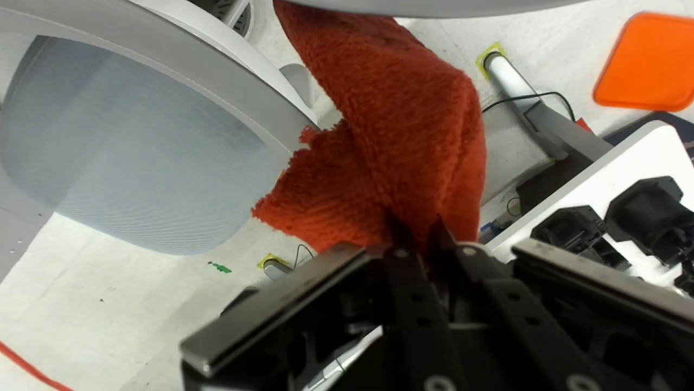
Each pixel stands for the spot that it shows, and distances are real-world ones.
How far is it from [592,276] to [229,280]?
5.095 feet

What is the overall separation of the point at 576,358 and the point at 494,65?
4.092 feet

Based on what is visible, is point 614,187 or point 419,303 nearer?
point 419,303

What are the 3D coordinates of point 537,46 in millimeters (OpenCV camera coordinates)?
(587, -458, 1223)

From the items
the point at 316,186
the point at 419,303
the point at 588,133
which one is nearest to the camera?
the point at 419,303

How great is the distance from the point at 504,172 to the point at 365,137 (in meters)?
1.382

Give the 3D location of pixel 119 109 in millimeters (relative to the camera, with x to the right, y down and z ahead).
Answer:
(-402, -151, 705)

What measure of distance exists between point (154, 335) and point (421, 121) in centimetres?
180.2

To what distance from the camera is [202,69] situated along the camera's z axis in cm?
29.0

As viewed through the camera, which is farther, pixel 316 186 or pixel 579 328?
pixel 316 186

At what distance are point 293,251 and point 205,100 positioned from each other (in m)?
0.869

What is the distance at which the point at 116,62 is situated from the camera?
661mm

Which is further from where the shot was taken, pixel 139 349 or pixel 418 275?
pixel 139 349

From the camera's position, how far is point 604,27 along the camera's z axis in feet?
4.017

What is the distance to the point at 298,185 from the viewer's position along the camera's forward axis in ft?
0.547

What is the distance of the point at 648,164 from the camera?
731 mm

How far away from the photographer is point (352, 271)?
0.117m

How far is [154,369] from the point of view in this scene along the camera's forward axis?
1.753 metres

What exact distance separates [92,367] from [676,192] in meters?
2.073

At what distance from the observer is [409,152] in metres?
0.152

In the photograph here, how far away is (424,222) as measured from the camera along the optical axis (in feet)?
0.481

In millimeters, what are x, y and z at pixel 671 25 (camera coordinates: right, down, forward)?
(1018, -530, 1246)

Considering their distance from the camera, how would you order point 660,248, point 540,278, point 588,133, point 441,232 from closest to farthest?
point 540,278 → point 441,232 → point 660,248 → point 588,133
